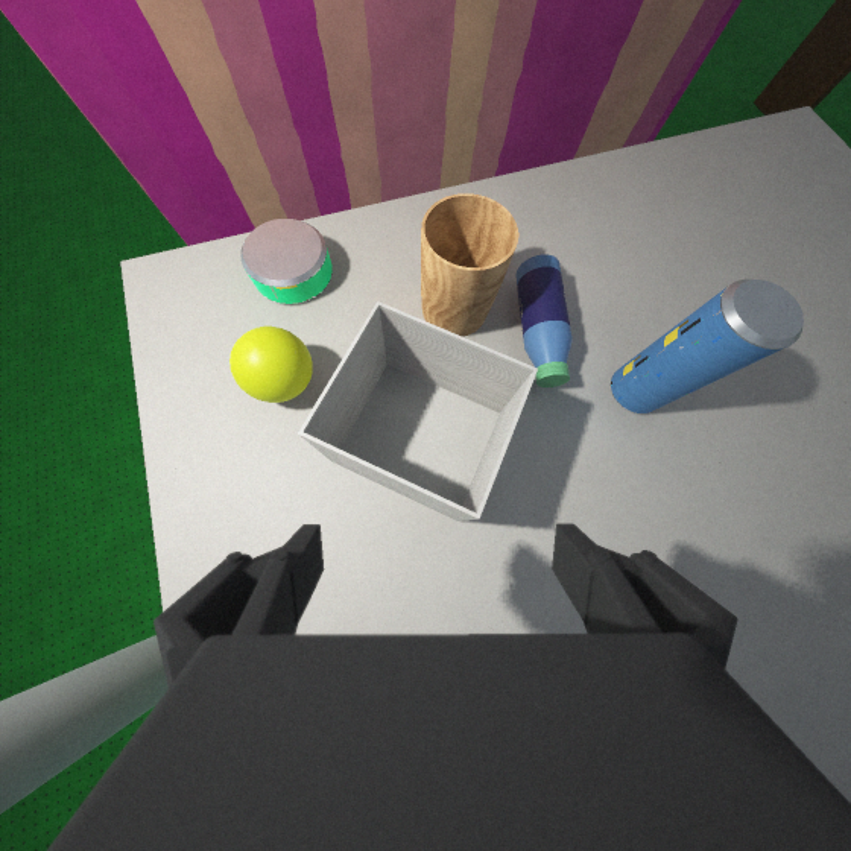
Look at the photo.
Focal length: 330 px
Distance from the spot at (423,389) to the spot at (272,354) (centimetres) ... 13.7 centimetres
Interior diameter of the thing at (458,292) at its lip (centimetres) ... 7.3 centimetres
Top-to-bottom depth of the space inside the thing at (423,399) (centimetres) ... 9.4 centimetres
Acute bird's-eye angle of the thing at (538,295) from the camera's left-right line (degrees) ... 89°
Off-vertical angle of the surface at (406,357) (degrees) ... 0°
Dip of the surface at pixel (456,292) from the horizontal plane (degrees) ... 89°
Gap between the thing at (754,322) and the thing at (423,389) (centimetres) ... 11.4 centimetres
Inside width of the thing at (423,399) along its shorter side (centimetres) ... 10.8 centimetres
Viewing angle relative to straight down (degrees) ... 17°
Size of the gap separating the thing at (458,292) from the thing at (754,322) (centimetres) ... 14.0 centimetres
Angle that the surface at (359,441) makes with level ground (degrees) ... 0°
